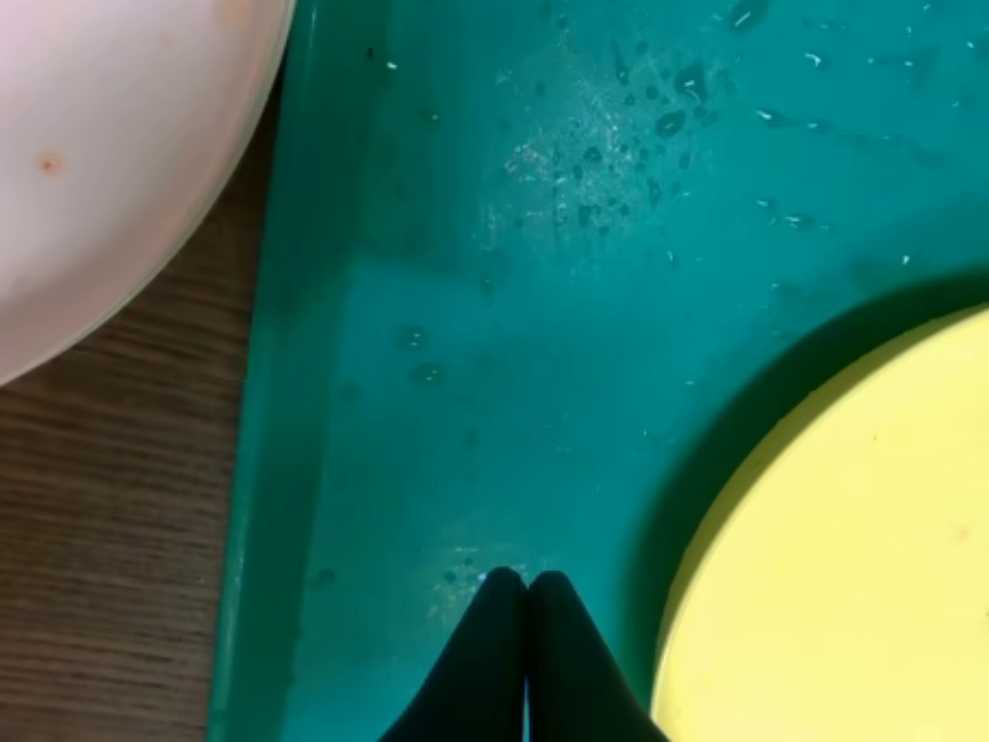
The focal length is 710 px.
1. I need the distance between the fingertips and the yellow-green plate at column 959, row 528.
It measures 12.5 cm.
2. Up or down relative to the camera picture to get the arm pointing at the white plate at column 29, row 159?
Shift up.
3. How far left or right should I steer the arm to line up with the white plate at column 29, row 159?
Something like 8.6 cm to the left.
4. How far must I push the gripper forward so the fingertips line up with the white plate at column 29, row 159?
I'd say 5.2 cm.
